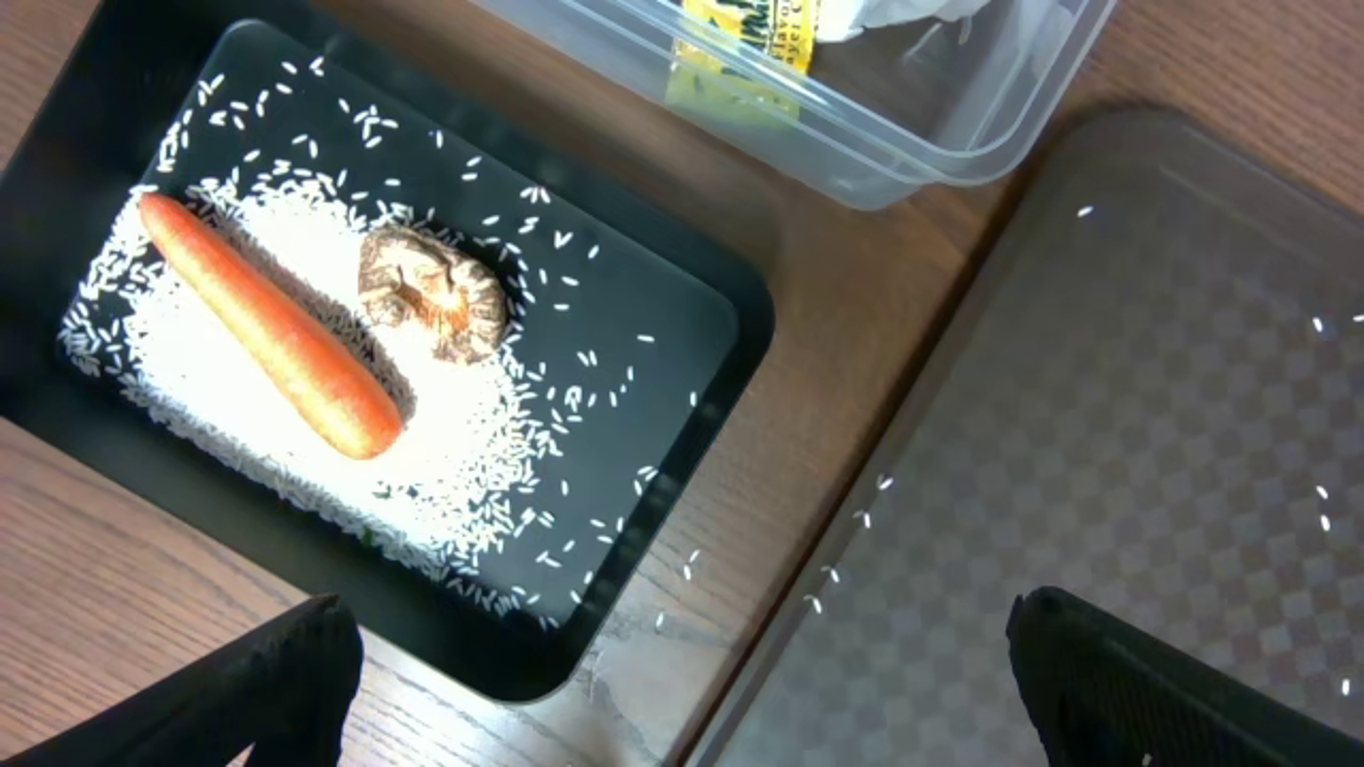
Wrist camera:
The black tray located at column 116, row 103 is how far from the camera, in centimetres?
Depth: 26.9 cm.

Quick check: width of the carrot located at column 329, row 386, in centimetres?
The carrot located at column 329, row 386: about 2.4 cm.

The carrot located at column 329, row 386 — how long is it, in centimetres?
13.8 cm or so.

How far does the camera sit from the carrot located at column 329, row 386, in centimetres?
26.1 cm from the camera.

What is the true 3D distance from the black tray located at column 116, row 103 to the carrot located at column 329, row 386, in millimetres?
Approximately 142 mm.

